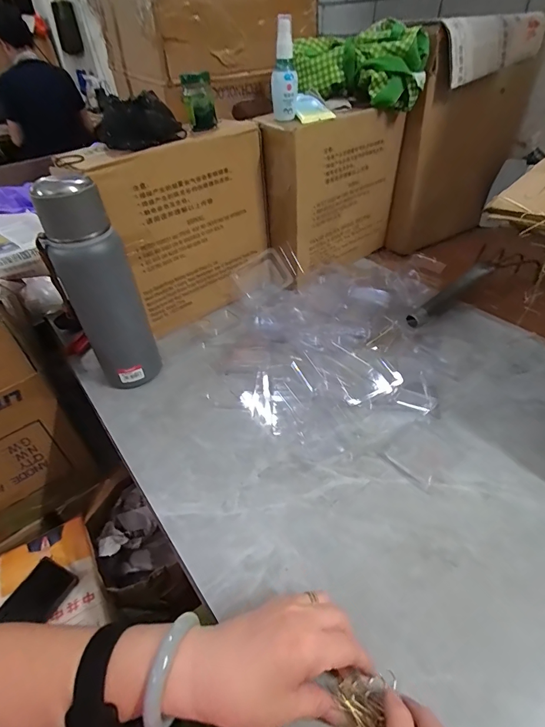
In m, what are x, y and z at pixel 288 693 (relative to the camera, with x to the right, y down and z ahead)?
(0.010, 0.219, 0.251)

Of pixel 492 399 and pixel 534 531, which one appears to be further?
pixel 492 399

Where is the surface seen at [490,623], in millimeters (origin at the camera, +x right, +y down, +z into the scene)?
(186, 221, 322)

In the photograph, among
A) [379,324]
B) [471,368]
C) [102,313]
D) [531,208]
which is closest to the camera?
[531,208]

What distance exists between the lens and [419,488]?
414mm

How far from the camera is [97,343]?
0.518m

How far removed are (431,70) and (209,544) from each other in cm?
79.4

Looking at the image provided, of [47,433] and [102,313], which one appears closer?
[102,313]

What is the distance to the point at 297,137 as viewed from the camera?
0.557m

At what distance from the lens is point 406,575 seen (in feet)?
1.146

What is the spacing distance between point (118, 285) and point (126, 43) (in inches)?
28.10

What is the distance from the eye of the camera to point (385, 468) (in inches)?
17.20

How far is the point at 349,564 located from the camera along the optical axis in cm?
36.0

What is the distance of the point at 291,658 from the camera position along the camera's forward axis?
9.73 inches

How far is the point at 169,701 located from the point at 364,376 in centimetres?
40.5

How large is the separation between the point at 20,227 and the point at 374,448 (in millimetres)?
636

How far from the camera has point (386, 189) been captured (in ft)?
2.486

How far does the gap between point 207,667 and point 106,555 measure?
0.481 meters

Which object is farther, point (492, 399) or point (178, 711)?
point (492, 399)

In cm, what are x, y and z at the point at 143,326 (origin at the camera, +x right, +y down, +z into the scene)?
(-18.1, -5.2, 53.0)

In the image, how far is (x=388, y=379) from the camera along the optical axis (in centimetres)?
53.3

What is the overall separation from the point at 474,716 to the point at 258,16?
1009 mm

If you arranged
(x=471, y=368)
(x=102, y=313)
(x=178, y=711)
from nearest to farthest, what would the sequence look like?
(x=178, y=711) < (x=102, y=313) < (x=471, y=368)
